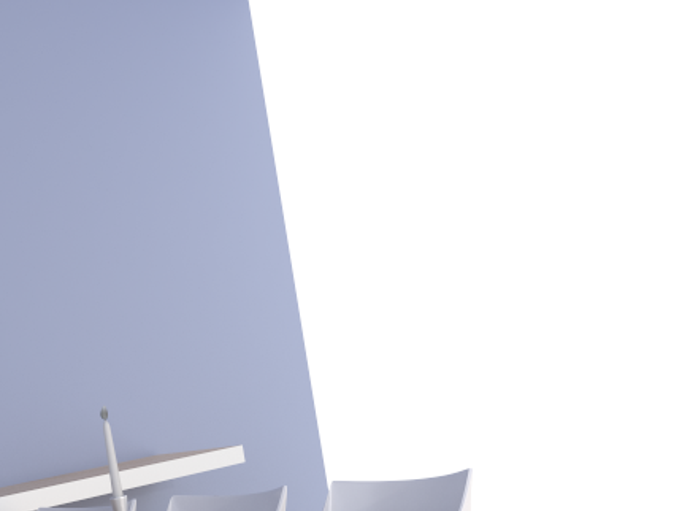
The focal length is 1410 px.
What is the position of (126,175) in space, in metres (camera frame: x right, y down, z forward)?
(-0.80, -0.29, 5.47)

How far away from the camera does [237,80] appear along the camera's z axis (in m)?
5.99

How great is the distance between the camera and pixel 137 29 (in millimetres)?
5633

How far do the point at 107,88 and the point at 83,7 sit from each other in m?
0.30

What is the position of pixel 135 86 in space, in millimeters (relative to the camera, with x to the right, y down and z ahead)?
(-771, -636, 5575)

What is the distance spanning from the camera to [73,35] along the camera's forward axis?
540 centimetres

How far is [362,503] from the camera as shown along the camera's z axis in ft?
11.3

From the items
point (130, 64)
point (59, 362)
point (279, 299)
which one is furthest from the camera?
point (279, 299)

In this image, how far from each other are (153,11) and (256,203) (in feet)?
2.80

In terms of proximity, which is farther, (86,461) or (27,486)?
(86,461)

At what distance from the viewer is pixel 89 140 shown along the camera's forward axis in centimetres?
537

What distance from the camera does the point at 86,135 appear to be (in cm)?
536

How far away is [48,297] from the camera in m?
5.11

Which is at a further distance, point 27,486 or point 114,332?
point 114,332

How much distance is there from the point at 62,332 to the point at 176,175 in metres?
0.86

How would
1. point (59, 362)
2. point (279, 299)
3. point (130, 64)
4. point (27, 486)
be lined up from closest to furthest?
point (27, 486), point (59, 362), point (130, 64), point (279, 299)

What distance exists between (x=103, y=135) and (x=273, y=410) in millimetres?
1287

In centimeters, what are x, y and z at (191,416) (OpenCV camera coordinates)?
(-57, 62, 549)

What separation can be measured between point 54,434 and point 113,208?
2.91ft

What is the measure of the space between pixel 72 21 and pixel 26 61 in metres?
0.28

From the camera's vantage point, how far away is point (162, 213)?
18.2ft

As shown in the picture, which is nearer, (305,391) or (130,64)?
(130,64)

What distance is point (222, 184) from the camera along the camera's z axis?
5.83 meters
